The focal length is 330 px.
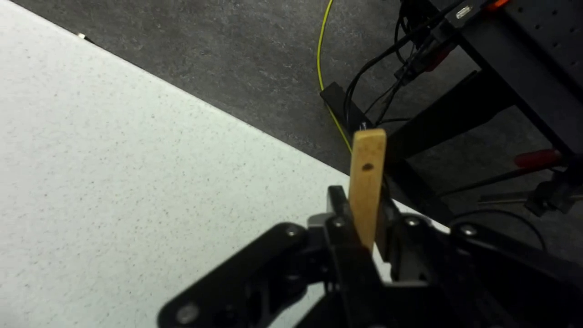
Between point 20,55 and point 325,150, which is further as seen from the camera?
point 325,150

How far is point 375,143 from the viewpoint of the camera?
136 millimetres

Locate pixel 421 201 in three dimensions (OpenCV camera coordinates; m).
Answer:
(0.415, 0.120, 1.075)

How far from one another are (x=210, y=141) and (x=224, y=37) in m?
1.045

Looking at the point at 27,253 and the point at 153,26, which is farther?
the point at 153,26

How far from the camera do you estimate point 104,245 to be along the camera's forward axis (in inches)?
12.09

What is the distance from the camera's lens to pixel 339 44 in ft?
4.146

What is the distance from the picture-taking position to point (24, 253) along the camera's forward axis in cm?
30.6

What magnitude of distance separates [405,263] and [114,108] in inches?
12.33

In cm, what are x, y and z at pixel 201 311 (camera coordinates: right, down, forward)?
(-2.3, 3.7, 8.4)

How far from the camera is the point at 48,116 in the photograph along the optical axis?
0.324 m

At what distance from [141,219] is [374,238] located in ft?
0.786

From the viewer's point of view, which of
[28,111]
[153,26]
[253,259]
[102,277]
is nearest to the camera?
[253,259]

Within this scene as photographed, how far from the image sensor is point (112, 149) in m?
0.320

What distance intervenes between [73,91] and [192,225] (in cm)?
17.8

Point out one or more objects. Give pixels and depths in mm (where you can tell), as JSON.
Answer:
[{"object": "gray floor", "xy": [206, 59], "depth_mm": 1229}, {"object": "yellow cord", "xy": [318, 54]}]

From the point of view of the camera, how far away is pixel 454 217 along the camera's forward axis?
42.98 inches

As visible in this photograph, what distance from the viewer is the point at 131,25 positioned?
1.249 m
